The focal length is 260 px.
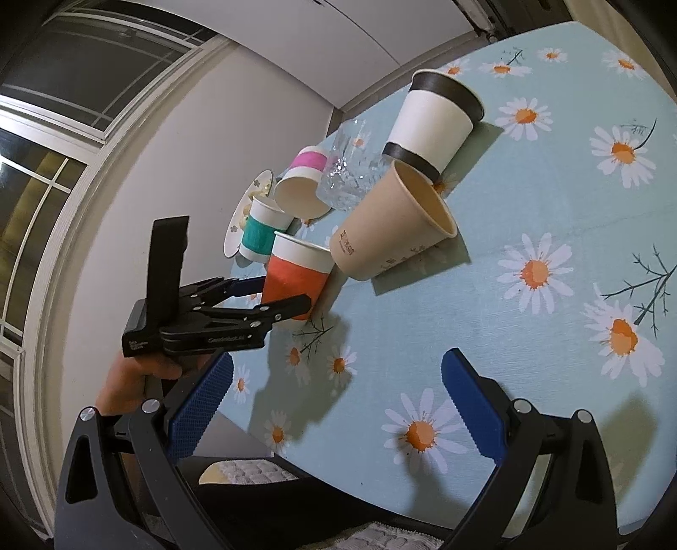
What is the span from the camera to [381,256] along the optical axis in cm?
18.8

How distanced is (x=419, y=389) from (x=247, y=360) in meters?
0.290

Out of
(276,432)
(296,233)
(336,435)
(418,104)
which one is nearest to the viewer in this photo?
(418,104)

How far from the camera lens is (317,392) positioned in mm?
243

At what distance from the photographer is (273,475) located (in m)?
0.538

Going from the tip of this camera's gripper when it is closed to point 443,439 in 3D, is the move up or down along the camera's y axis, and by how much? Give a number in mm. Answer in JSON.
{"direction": "down", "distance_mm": 69}

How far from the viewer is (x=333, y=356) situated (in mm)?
243

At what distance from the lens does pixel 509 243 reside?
0.149 metres

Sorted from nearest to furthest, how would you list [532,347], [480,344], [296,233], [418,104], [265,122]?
[532,347] → [480,344] → [418,104] → [296,233] → [265,122]

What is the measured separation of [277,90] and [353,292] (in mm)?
1387

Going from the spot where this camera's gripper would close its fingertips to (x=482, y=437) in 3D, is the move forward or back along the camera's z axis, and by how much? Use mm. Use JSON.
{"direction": "back", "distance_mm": 64}

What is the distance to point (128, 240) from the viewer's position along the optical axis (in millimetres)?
595

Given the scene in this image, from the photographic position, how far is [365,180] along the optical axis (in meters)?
0.220

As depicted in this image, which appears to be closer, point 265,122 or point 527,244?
point 527,244

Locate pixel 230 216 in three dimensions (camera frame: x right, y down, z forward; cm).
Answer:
(-37.4, -23.1, 86.0)

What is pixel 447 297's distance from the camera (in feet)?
0.578

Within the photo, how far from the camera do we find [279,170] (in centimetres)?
105.1

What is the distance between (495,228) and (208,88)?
1.268 metres

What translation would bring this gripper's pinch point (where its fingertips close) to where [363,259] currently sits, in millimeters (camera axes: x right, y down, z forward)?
(20, -53, 66)

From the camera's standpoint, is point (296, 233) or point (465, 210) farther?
point (296, 233)

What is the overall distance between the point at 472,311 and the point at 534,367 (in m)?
0.059

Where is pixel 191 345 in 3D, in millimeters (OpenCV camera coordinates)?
(-108, 49, 170)

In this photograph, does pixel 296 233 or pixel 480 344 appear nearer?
pixel 480 344

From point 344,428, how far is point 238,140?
1096 millimetres

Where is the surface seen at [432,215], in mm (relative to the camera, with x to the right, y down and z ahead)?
(78, -53, 194)

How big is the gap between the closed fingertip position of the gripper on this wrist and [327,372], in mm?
125

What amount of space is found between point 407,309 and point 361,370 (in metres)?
0.065
